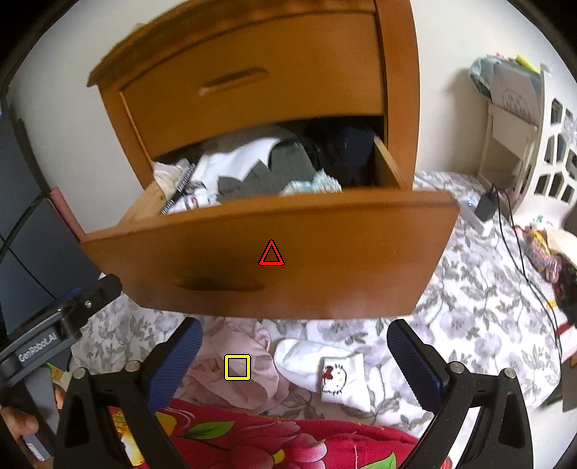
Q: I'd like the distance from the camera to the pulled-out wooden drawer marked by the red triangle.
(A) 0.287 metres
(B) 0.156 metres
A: B
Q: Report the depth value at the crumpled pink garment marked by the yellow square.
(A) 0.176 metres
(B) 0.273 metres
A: B
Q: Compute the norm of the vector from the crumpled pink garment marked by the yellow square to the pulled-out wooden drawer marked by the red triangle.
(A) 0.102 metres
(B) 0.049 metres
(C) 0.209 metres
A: C
